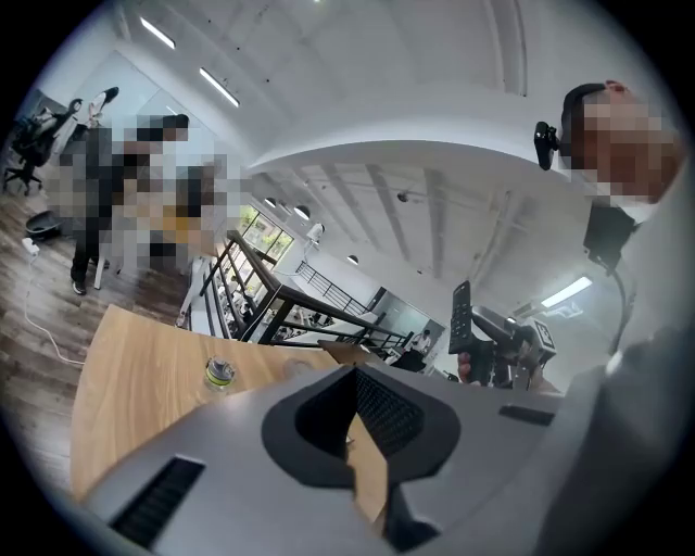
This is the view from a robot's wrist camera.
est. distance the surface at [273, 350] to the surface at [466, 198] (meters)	3.172
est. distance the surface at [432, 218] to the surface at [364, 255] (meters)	3.709
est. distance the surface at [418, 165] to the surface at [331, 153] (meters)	0.871
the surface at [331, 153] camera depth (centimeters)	133.0
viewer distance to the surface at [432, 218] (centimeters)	311.4
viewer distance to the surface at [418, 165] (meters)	0.925
